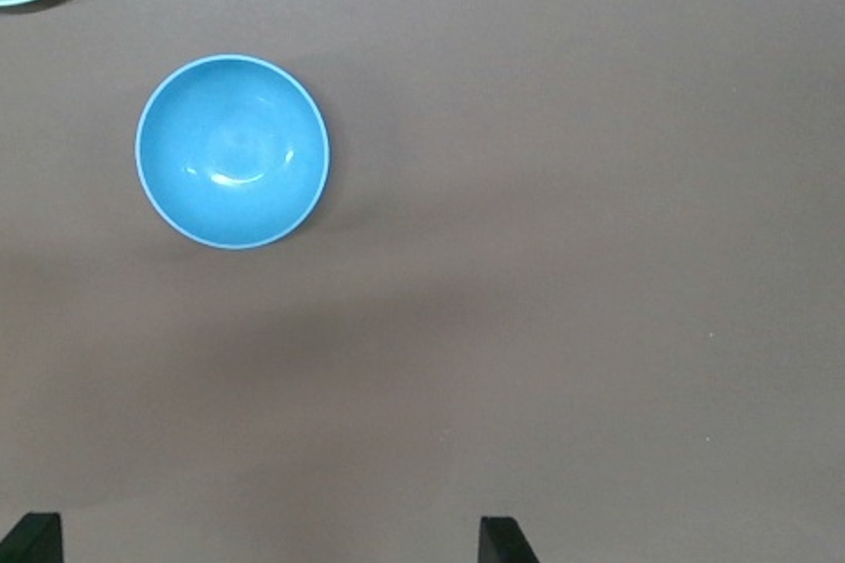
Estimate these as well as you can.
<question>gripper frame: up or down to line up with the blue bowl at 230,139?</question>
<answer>Up</answer>
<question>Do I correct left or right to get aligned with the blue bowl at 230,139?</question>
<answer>Left</answer>
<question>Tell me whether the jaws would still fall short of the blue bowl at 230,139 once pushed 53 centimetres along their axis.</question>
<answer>No</answer>
